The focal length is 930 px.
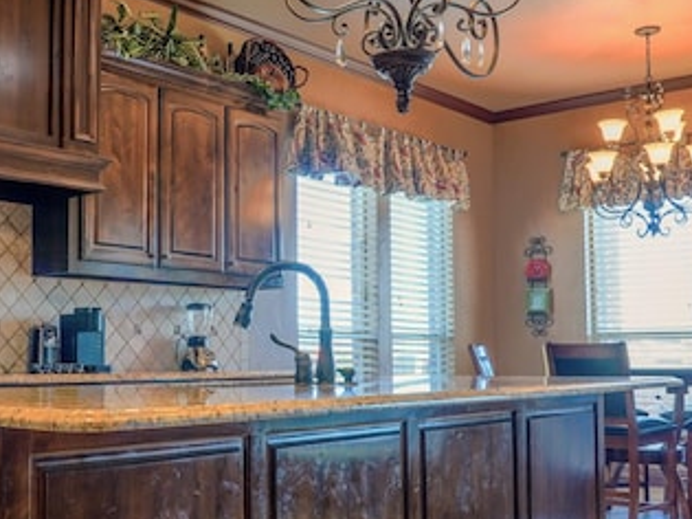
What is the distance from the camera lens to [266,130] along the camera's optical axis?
5267 millimetres

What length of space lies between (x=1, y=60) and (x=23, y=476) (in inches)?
102

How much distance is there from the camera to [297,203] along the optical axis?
5.98m

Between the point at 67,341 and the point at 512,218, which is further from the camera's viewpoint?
the point at 512,218

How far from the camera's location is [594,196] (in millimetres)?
7156

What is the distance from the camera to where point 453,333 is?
735cm

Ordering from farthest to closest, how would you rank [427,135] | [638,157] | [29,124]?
[427,135], [638,157], [29,124]

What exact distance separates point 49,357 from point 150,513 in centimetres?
275

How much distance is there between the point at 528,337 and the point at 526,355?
14 cm

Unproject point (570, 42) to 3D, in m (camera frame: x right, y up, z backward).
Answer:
(1.41, 1.38, -6.24)

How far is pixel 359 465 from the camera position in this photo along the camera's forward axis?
2298mm

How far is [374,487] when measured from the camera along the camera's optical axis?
2342 millimetres

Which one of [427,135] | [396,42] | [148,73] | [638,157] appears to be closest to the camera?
[396,42]

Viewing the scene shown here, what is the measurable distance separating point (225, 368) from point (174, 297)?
1.74 ft

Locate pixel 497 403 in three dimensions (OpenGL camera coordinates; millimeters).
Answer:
(446, -432, -2839)

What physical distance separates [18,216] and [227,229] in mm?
1122

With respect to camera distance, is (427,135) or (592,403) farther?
(427,135)

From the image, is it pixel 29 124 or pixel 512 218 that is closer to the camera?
pixel 29 124

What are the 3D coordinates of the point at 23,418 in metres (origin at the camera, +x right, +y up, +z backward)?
(-0.53, -0.26, -1.47)

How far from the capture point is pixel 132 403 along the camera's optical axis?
1.77m

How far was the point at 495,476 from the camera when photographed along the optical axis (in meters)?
2.83

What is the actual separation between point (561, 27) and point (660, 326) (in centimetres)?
244

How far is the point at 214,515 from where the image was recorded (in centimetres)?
189
